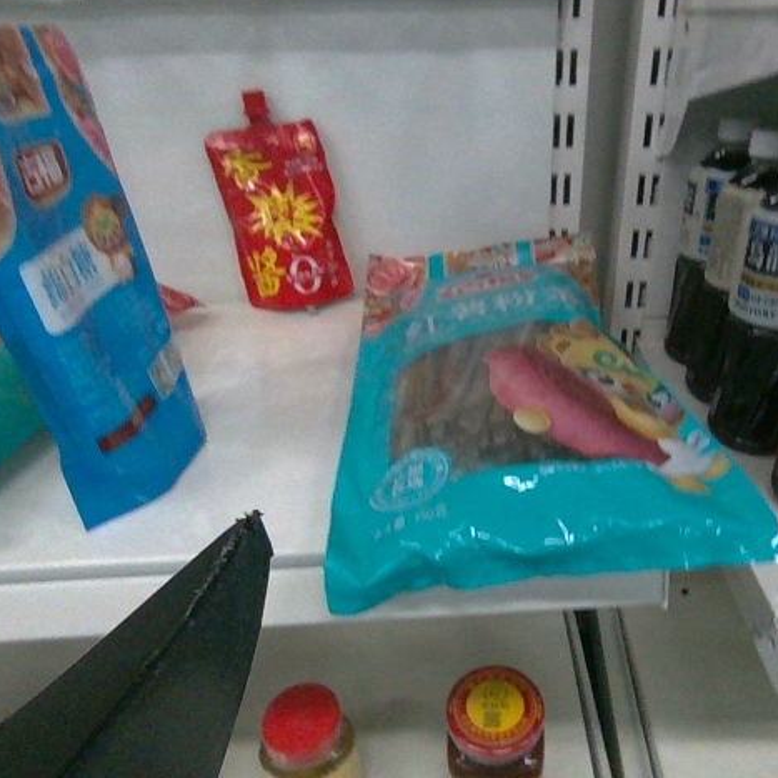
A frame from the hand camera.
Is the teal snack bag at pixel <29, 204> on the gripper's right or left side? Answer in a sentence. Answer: Relative to my fingers, the teal snack bag at pixel <29, 204> is on my left.
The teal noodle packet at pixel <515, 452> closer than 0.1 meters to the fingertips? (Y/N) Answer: N
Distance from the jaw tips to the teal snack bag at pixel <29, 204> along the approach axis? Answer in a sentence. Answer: To be level with the teal snack bag at pixel <29, 204>, the gripper must still advance 8.7 inches.
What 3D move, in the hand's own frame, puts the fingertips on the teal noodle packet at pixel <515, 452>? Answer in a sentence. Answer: The gripper should go 0.4 inches to the right, 4.6 inches down and 7.4 inches forward.
